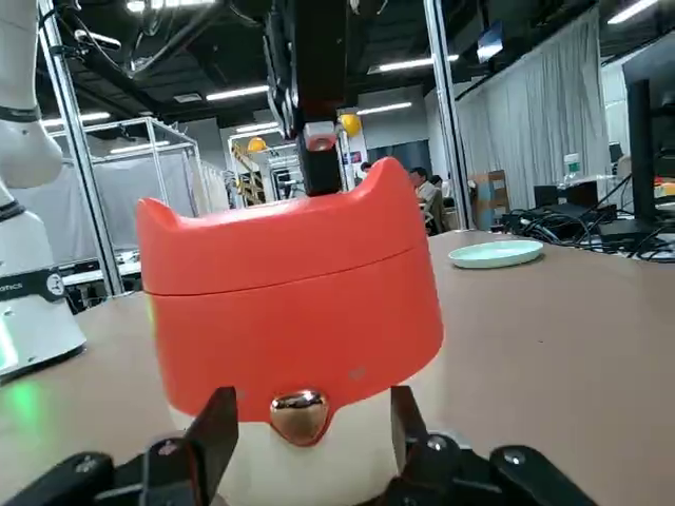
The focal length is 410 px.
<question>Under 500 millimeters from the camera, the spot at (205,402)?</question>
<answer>yep</answer>
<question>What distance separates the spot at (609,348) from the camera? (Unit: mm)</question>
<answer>376 millimeters</answer>
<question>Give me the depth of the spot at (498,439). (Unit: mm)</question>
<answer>275 millimeters</answer>
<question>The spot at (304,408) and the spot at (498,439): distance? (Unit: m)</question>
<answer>0.164 meters</answer>
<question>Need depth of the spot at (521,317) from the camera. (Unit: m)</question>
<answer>0.491 meters</answer>
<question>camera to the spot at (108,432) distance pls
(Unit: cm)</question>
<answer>38.1 centimeters</answer>
